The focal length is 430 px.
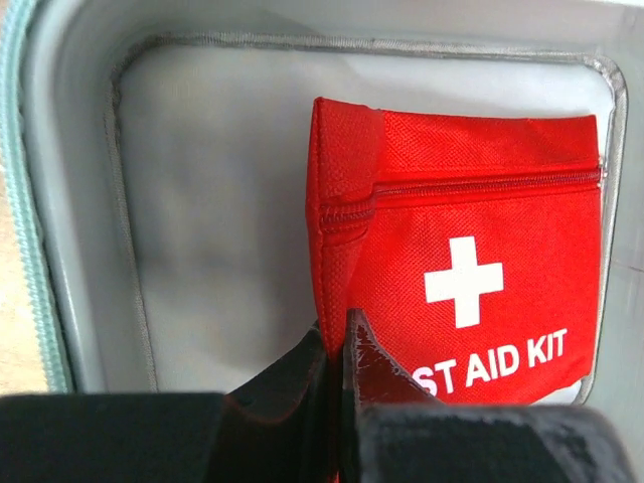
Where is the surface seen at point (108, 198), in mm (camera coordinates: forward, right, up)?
(139, -65, 13)

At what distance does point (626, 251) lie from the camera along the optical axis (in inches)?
8.52

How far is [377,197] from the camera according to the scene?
16.1cm

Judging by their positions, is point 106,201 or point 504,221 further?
point 504,221

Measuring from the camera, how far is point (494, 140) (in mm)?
176

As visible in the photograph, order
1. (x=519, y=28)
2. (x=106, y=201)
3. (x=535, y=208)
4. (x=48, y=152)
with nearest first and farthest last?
(x=48, y=152) → (x=106, y=201) → (x=519, y=28) → (x=535, y=208)

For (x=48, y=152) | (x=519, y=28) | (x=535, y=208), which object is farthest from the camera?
(x=535, y=208)

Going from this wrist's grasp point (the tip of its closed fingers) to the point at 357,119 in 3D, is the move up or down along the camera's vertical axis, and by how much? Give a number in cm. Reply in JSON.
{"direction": "up", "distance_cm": 6.9}

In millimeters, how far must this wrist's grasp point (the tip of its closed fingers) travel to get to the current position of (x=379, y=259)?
27

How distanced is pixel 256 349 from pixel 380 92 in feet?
0.378

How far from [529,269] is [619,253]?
80 mm

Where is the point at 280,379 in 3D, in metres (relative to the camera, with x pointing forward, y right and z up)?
(0.089, -0.008, -0.028)

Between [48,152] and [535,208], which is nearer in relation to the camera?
[48,152]

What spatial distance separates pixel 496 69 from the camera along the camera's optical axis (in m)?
0.184

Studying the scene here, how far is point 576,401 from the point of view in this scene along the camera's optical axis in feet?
0.815

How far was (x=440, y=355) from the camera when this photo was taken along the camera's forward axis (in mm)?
169

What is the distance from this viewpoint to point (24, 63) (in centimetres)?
7.7

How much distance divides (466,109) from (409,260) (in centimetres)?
7.5

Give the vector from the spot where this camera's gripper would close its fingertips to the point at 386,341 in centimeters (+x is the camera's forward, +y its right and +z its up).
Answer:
(1.4, 1.7, -1.2)

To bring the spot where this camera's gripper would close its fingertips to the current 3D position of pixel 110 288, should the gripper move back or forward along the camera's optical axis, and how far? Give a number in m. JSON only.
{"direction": "back", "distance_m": 0.029}

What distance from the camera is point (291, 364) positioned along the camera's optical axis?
9.7cm

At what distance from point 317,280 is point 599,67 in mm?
176

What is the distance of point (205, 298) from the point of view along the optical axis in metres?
0.169

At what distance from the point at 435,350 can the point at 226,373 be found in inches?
3.30

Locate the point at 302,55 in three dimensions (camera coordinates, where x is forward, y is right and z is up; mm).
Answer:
(159, -7, 68)

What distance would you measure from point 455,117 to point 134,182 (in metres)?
0.123

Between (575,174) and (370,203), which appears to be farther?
(575,174)
